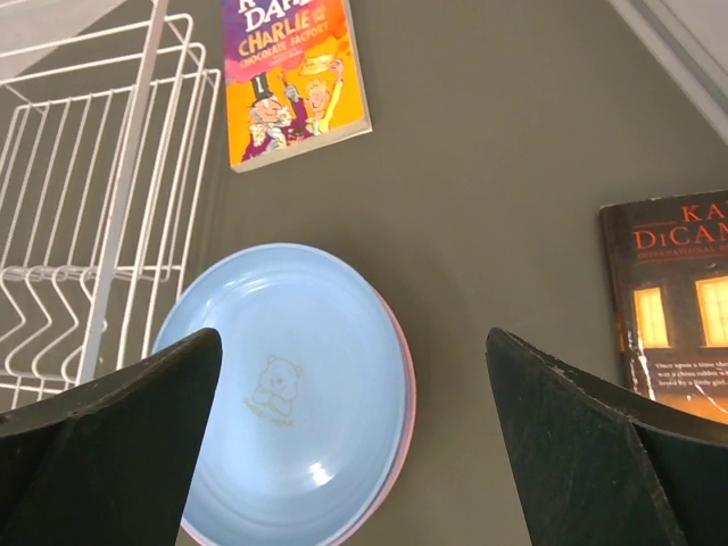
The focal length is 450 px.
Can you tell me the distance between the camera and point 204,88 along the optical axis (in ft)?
1.442

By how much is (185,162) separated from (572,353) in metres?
0.371

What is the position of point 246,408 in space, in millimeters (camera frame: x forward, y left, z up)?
(331, 88, -98)

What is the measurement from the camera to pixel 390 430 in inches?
11.04

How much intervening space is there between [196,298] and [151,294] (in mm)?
97

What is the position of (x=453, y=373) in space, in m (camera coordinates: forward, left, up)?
(0.308, -0.062, -0.067)

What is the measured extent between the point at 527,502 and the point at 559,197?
0.811ft

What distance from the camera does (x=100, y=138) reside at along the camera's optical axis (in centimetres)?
46.8

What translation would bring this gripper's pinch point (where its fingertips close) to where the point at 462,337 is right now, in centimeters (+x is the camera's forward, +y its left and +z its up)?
(16.2, -7.2, -2.2)

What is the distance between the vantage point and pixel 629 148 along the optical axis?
305mm

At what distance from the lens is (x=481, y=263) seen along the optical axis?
1.045ft

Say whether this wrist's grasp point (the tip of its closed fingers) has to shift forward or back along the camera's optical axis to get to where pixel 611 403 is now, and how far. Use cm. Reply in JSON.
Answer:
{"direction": "back", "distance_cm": 6.4}

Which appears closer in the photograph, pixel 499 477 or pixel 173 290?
pixel 499 477

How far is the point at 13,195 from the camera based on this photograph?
490 millimetres

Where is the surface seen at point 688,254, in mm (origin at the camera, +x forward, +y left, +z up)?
(267, -197, 14)

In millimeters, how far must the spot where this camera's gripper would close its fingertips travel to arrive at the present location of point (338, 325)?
168

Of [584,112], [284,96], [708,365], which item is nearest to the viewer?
[708,365]

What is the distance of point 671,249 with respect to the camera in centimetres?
27.1

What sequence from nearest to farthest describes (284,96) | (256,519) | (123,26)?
(256,519), (284,96), (123,26)

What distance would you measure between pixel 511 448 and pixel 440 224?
226mm

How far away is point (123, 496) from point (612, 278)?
286mm

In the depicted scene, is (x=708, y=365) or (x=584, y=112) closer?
(x=708, y=365)

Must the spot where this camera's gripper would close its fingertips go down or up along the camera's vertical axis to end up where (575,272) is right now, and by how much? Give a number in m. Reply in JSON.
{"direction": "up", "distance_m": 0.023}

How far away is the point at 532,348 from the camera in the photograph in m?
0.123

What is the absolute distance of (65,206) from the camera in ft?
1.513

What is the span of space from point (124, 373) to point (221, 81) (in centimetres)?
40.7
